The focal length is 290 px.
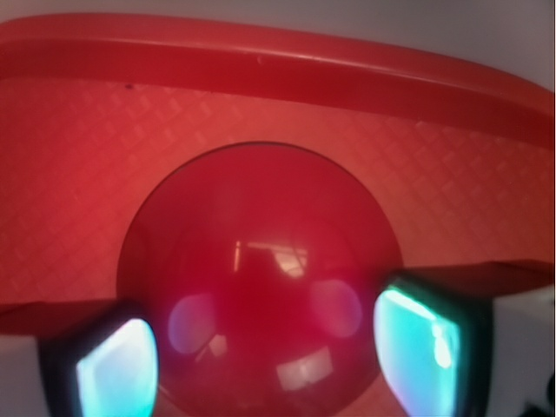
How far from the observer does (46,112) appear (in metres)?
0.10

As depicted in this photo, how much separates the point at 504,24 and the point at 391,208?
0.07m

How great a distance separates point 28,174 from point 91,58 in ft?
0.16

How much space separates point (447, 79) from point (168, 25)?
0.10m

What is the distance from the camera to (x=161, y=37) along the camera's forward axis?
92mm

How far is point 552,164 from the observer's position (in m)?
0.11

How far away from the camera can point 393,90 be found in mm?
100

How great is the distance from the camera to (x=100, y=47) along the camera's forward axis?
93 mm

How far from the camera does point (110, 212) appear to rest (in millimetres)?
98

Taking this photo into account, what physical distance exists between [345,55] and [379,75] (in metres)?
0.01

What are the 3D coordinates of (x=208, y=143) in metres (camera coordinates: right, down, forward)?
(-0.020, -0.025, 0.102)

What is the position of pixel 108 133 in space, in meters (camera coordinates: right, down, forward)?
(-0.056, -0.029, 0.101)

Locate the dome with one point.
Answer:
(260, 260)

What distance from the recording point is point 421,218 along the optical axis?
10.3 centimetres

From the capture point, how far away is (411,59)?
0.10 metres
